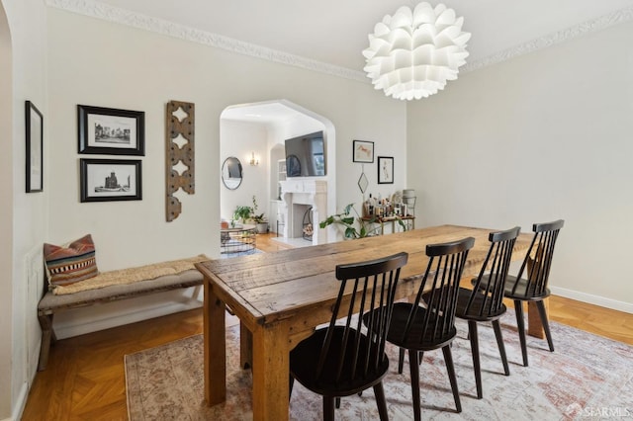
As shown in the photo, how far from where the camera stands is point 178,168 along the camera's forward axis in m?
3.13

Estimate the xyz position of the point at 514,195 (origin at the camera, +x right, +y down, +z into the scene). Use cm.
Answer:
(237, -18, 385)

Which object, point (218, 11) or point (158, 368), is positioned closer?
point (158, 368)

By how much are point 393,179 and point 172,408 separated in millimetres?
4077

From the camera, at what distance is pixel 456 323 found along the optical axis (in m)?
2.83

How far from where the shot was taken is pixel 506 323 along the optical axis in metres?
2.85

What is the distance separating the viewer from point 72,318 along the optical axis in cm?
269

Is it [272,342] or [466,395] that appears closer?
[272,342]

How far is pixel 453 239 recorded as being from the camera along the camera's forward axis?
8.45ft

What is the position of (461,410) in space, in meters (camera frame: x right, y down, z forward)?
(0.79, 1.10, 1.77)

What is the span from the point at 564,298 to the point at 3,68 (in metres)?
4.91

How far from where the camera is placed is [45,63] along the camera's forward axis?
8.14 feet

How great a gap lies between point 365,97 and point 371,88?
0.18m

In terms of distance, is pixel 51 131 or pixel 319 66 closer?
pixel 51 131

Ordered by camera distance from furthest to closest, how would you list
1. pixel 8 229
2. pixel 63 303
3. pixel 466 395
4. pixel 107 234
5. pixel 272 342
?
pixel 107 234, pixel 63 303, pixel 466 395, pixel 8 229, pixel 272 342

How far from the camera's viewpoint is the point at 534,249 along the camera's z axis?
2564 millimetres

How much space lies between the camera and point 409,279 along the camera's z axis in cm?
165

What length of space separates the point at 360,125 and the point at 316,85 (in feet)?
2.82

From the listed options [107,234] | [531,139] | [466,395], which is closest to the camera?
[466,395]

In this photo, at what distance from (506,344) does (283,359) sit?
208 centimetres

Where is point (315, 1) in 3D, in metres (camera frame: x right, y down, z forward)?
(-0.01, -1.74, 2.68)

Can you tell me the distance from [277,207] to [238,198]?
99 centimetres

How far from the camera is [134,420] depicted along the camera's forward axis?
171 centimetres
